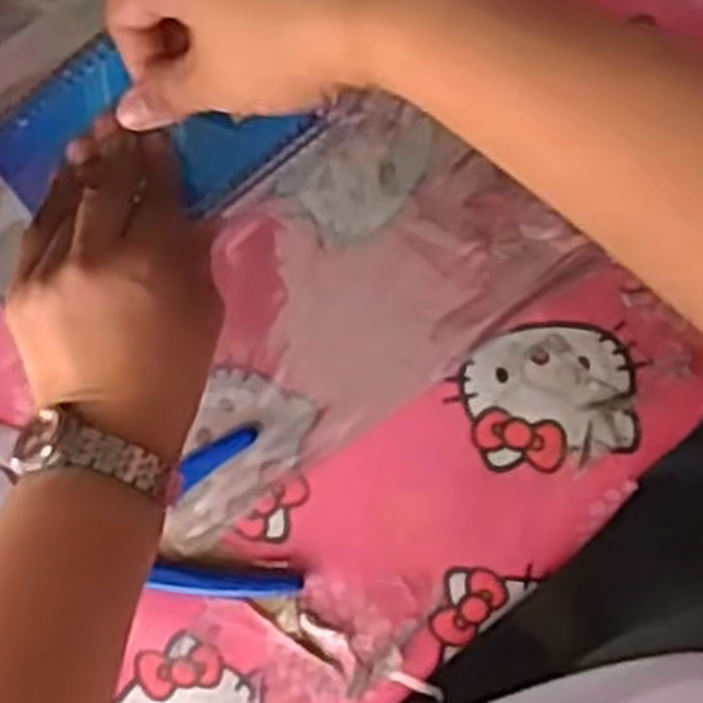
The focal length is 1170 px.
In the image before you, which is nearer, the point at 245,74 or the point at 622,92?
the point at 622,92

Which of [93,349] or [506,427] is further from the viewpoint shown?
[506,427]

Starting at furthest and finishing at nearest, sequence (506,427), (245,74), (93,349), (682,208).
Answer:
1. (506,427)
2. (93,349)
3. (245,74)
4. (682,208)

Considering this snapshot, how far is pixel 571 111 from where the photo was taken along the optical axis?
0.35 meters

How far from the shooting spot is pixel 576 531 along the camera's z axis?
1.882 feet

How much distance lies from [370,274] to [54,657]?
0.24 m

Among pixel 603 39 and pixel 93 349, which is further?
pixel 93 349

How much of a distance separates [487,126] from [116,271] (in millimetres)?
163

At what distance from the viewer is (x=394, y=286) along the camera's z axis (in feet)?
1.86

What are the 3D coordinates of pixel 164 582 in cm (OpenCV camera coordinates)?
(-9.2, 11.3, 59.7)

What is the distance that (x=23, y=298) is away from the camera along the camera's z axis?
0.47 m

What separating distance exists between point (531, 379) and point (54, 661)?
26.2 cm

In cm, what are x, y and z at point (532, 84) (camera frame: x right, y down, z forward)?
(5.6, -8.3, 35.6)

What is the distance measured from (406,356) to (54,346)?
17.9 cm

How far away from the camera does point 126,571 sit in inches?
17.42

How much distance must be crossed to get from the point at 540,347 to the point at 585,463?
0.06m

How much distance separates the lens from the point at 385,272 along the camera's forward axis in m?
0.56

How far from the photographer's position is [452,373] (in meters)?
0.57

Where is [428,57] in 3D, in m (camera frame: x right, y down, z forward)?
(0.025, -0.093, 0.362)

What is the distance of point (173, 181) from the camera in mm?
495

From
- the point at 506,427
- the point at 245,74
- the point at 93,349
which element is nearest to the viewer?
the point at 245,74

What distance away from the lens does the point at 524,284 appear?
0.55 metres

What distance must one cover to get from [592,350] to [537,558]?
0.346 feet
